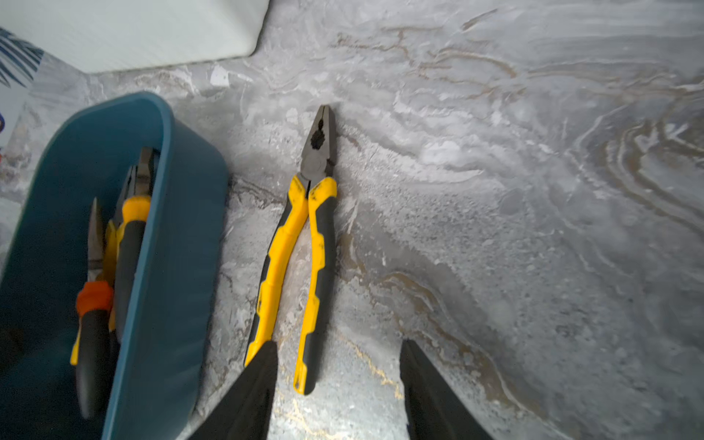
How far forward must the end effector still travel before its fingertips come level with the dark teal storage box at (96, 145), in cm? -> 16.6 centimetres.
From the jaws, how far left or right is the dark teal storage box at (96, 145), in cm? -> Left by 22.8 centimetres.
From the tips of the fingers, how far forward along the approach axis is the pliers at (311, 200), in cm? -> 8.8 centimetres.
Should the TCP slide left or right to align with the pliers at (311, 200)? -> Left.
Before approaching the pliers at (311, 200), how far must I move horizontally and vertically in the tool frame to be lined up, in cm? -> Left by 2.1 centimetres; up by 2.3 centimetres.
